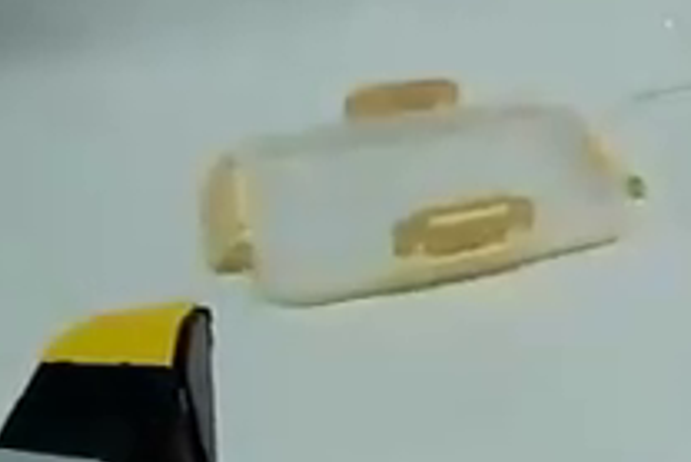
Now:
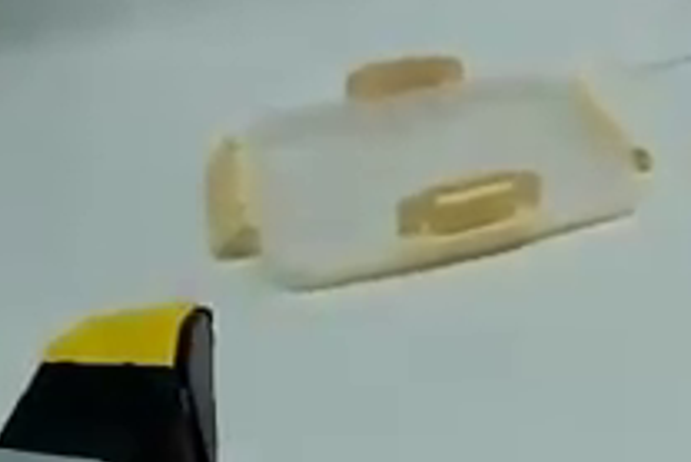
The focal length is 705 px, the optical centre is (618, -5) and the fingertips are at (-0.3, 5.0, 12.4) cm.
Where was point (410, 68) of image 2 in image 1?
[405, 90]
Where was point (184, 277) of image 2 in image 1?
[179, 286]
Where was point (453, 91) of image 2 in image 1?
[448, 114]
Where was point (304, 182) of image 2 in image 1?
[299, 201]
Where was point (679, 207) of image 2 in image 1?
[672, 234]
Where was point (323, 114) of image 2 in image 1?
[320, 134]
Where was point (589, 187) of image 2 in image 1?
[582, 213]
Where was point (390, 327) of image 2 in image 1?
[383, 345]
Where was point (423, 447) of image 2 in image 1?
out of view
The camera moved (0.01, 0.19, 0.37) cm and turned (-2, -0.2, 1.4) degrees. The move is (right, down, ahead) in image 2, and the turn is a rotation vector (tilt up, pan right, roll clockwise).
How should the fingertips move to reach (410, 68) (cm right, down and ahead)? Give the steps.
Match in image 1: (405, 90)
Lens distortion: small
Without the rotation = (405, 90) rotated by (2, 0.2, -1.4) degrees = (411, 70)
Parallax in y = 70 - 68 = 2 px, too small to triangulate
Depth by eye ≈ 33.7 cm
Right of the camera ≈ -10.3 cm
Down from the camera ≈ 3.6 cm
Offset = (right, down, depth) - fingertips = (-10.3, 3.6, 33.7) - (-0.3, 5.0, 12.4) = (-10.0, -1.4, 21.3) cm
If I closed now, would that point be between the fingertips? no
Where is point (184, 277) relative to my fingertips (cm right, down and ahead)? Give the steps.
Match in image 1: (179, 286)
Lens distortion: too large to triangulate
Depth by eye ≈ 22.2 cm
Right of the camera ≈ -17.0 cm
Down from the camera ≈ 11.1 cm
Offset = (right, down, depth) - fingertips = (-17.0, 11.1, 22.2) - (-0.3, 5.0, 12.4) = (-16.7, 6.1, 9.8) cm
If I closed now, would that point be between the fingertips? no
